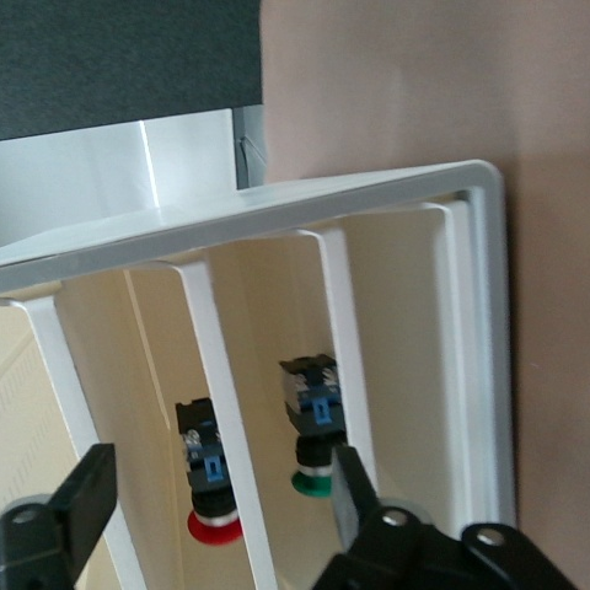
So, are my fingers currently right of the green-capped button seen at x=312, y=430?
no
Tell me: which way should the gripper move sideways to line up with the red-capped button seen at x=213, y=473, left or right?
left
